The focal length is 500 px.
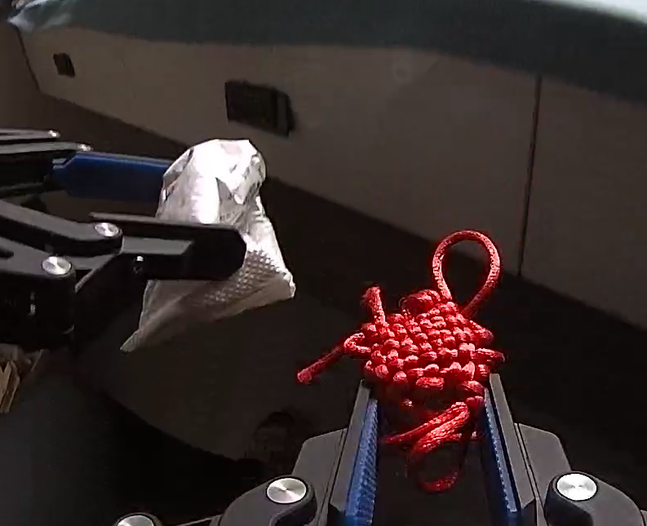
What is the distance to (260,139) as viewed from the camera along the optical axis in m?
0.40

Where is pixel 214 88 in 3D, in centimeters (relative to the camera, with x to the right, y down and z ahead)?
(-9.7, -14.6, 40.5)

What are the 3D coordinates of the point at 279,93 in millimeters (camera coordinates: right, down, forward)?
(-35, -122, 351)

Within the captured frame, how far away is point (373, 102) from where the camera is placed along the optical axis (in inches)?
11.69

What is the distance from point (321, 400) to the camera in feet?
3.10

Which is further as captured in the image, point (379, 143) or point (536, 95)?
point (379, 143)

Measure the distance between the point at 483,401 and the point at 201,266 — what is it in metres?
0.10

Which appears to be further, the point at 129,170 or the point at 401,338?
the point at 129,170

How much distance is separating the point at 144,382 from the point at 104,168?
0.97m

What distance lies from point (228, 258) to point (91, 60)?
0.55 meters

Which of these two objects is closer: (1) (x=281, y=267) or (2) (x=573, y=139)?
(1) (x=281, y=267)

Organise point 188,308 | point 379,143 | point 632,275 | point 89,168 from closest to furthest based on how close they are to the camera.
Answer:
point 188,308, point 89,168, point 632,275, point 379,143

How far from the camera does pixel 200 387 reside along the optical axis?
102.3cm

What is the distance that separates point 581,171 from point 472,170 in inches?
2.63

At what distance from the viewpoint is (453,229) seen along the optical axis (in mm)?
319

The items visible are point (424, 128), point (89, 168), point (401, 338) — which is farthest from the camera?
point (424, 128)

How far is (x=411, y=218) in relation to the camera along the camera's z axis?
0.34 metres

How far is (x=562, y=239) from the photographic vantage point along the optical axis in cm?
26.1

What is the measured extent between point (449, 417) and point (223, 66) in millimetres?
351

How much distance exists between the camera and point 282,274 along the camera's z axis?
0.17 m

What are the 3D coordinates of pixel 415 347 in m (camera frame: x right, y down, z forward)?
(0.022, 0.020, 0.118)

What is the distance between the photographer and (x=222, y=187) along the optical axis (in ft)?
0.61

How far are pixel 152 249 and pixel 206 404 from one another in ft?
3.02
